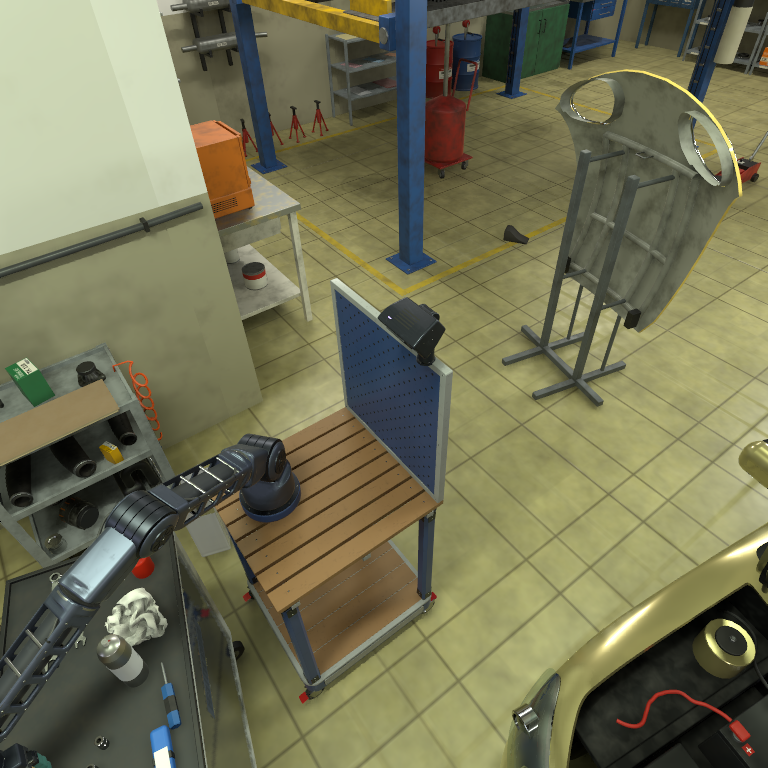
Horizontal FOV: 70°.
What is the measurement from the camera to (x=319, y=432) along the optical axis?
2039mm

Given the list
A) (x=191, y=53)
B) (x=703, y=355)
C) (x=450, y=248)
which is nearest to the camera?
(x=703, y=355)

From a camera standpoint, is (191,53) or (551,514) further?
(191,53)

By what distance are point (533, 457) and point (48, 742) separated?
2371 mm

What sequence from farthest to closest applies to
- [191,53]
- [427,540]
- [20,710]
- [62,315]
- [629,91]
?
[191,53] > [629,91] > [62,315] > [427,540] > [20,710]

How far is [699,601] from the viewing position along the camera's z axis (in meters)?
1.48

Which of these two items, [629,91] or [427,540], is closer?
[427,540]

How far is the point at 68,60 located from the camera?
1892 mm

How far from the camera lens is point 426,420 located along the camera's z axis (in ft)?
5.27

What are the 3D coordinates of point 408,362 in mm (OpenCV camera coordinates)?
(69, -61, 1540)

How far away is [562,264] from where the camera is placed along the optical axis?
3119 millimetres

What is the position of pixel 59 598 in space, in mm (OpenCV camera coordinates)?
(-622, 411, 1049)

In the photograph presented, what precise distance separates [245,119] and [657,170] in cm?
519.4

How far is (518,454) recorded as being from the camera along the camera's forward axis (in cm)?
299.2

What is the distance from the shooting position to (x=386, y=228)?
15.978 feet

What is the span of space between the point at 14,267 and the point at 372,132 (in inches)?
210.01

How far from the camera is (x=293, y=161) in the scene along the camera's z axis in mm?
6034

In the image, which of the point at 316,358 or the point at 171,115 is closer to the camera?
the point at 171,115

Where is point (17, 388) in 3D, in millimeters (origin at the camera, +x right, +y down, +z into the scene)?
(-1586, 19, 2366)

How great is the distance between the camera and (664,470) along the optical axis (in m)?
2.88

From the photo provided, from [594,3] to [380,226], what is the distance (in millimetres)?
5756

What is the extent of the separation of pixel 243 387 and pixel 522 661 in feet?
6.64

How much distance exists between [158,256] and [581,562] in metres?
2.38
